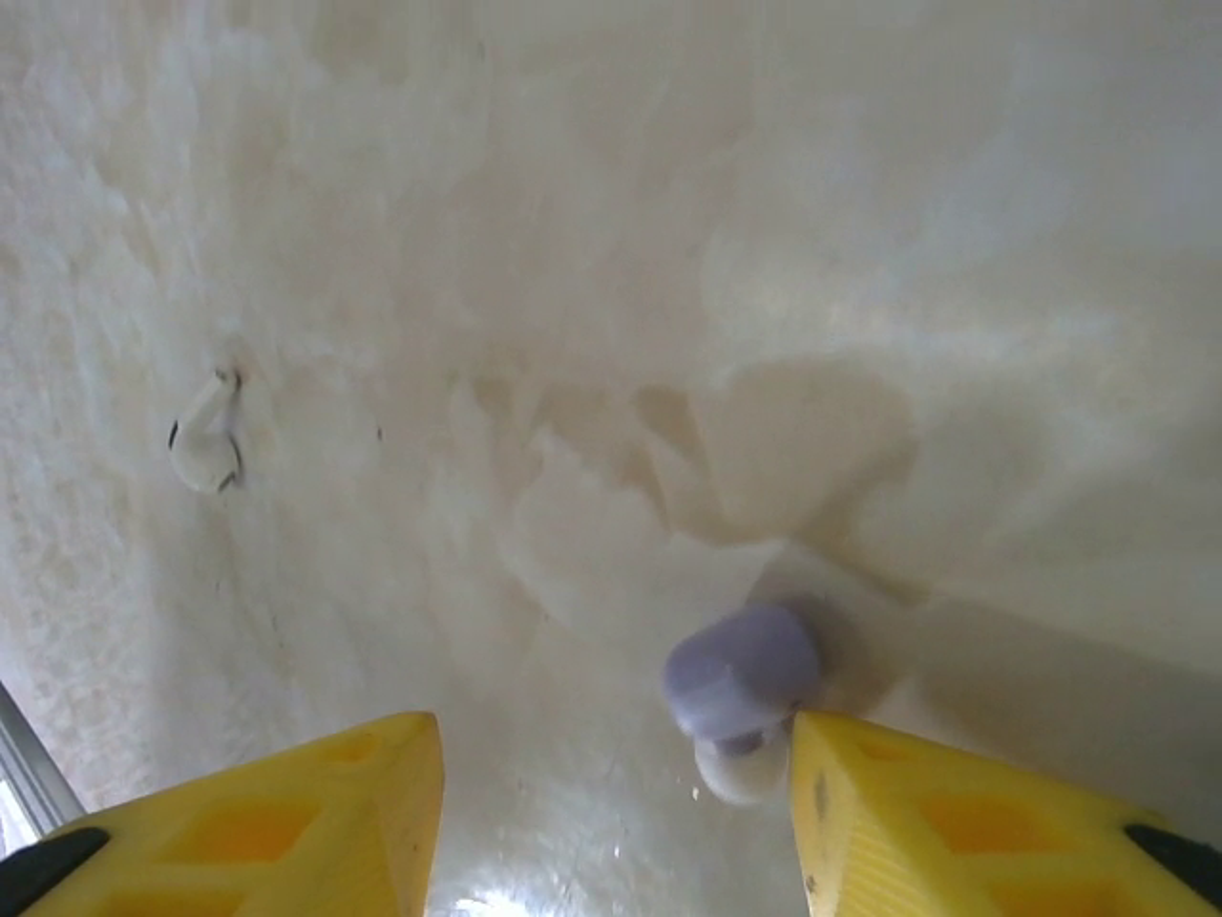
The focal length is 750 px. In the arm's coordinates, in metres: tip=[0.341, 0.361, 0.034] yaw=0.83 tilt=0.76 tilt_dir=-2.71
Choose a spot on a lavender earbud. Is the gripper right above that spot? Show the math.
Lavender earbud: pixel (741, 669)
Where the gripper would land: (665, 719)
Gap right in the image ≈ 0.011 m
Gap up in the image ≈ 0.010 m
Image right, in the arm's axes = (cos(yaw), sin(yaw)) = (cos(0.83), sin(0.83)) = (0.675, 0.738)
Image up, in the arm's axes = (-sin(yaw), cos(yaw)) = (-0.738, 0.675)
Move = gap right · image right + gap up · image up = 0.011 · (0.675, 0.738) + 0.010 · (-0.738, 0.675) = (0.000, 0.015) m
New position = tip + move = (0.341, 0.361) + (0.000, 0.015) = (0.341, 0.376) m
Length of the move = √(0.000² + 0.015²) = 0.015 m
Lined up (within 0.02 m)? 0.015 < 0.02, so yes
